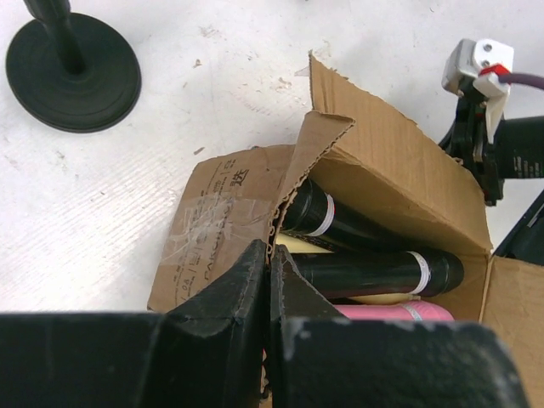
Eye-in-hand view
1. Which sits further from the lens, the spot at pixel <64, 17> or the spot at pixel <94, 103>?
spot at pixel <94, 103>
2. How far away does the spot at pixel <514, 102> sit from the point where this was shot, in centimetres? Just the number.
53.6
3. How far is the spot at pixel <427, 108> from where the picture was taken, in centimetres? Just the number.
48.0
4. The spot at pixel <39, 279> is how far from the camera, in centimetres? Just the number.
32.7
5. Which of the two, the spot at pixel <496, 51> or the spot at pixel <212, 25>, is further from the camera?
spot at pixel <212, 25>
